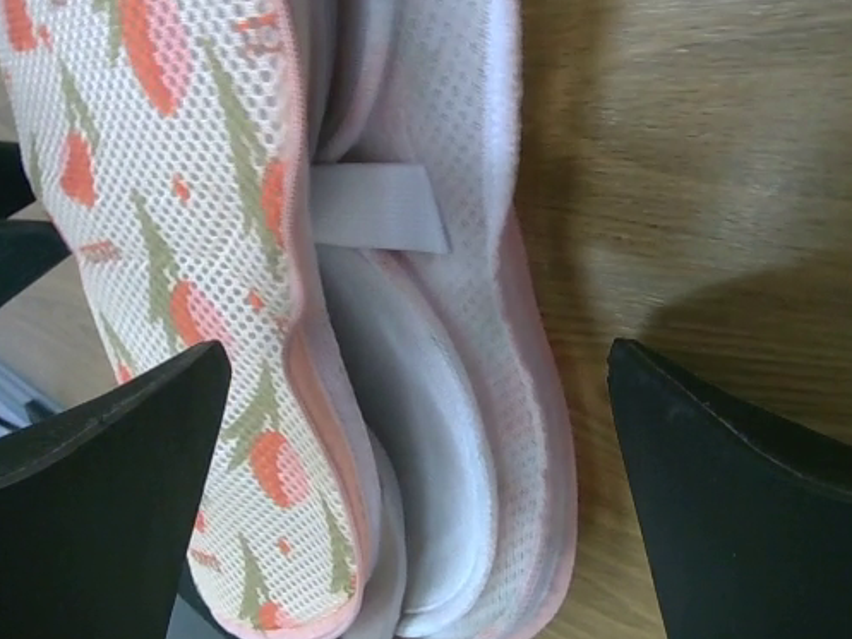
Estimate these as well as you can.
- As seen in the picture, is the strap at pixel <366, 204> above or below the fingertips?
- above
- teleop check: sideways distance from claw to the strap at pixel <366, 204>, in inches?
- left 0.4 in
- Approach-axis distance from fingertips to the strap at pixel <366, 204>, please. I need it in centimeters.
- 2.6 cm
